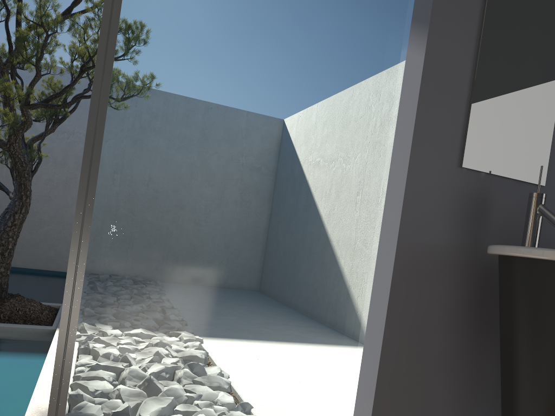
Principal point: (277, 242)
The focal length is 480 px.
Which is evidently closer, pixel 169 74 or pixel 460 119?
pixel 169 74

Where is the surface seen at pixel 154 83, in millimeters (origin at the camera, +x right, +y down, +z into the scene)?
(-330, -426, 1283)

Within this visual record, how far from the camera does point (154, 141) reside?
1.29 m

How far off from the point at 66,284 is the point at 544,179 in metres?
1.52

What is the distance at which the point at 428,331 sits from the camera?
1.50 meters

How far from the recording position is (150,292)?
1.32 metres

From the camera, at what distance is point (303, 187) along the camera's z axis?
1451 mm

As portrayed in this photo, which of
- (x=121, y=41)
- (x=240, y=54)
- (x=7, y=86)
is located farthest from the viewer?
(x=7, y=86)

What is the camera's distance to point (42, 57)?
2954 millimetres

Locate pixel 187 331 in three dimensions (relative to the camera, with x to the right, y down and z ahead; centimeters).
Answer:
(-26, 25, 136)

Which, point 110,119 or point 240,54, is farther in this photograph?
point 240,54

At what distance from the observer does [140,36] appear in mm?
1263

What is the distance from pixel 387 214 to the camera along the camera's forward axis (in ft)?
4.96

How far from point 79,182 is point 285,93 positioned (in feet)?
2.06

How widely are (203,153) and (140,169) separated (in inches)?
7.0

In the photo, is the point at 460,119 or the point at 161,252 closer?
the point at 161,252

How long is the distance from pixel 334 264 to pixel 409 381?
0.43 meters

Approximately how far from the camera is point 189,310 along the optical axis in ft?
4.45

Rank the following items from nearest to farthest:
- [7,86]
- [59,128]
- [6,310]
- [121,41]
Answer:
[121,41] → [7,86] → [6,310] → [59,128]

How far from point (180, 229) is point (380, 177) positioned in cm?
66

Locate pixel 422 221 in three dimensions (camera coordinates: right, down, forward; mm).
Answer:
(444, -66, 1469)

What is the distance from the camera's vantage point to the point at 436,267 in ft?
4.92

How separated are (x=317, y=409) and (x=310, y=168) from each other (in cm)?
76
